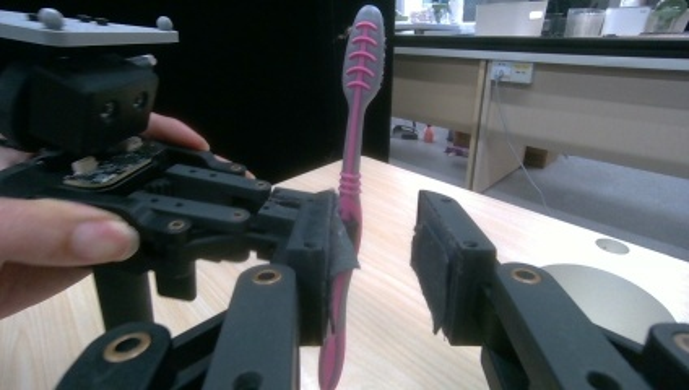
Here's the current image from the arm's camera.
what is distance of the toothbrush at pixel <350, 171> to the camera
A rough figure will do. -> roughly 13 cm
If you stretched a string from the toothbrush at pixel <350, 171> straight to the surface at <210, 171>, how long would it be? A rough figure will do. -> roughly 8 cm
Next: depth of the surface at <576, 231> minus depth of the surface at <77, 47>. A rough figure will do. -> roughly 28 cm
